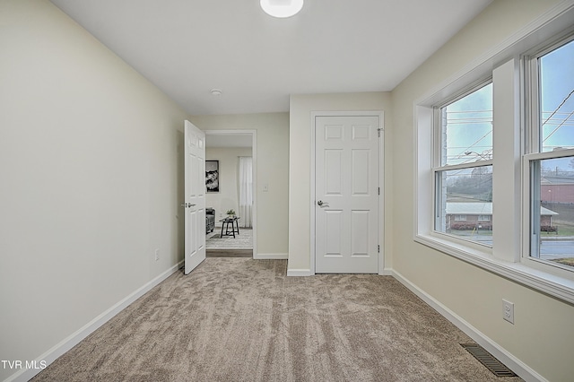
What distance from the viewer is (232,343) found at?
1834mm

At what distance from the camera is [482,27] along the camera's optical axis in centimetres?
178

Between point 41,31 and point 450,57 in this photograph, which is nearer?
point 41,31

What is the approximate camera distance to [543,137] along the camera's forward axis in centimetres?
154

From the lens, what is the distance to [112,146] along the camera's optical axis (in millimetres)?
2258

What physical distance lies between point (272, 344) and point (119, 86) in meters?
2.53

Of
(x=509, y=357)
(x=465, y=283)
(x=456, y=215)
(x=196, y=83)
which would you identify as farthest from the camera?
(x=196, y=83)

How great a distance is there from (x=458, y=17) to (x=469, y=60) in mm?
305

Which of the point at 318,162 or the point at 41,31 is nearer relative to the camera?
the point at 41,31

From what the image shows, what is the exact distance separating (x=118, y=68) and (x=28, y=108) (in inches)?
40.6

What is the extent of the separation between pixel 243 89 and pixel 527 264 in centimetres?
302

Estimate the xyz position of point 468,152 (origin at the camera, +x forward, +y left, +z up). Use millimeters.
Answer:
(2186, -1523, 320)

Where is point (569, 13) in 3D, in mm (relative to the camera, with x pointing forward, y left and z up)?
(1286, -1392, 874)

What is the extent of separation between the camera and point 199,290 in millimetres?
2805

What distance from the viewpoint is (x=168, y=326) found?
206 cm

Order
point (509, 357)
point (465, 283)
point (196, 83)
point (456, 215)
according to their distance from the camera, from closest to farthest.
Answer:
point (509, 357) → point (465, 283) → point (456, 215) → point (196, 83)

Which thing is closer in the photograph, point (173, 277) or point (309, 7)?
point (309, 7)

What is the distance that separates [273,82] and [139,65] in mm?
1345

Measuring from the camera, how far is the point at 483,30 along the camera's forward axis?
178cm

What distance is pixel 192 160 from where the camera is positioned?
3508 mm

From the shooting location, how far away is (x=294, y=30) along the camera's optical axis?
198cm

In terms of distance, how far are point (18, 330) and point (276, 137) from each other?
344 cm

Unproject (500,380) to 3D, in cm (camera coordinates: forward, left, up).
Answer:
(146, -120, -107)
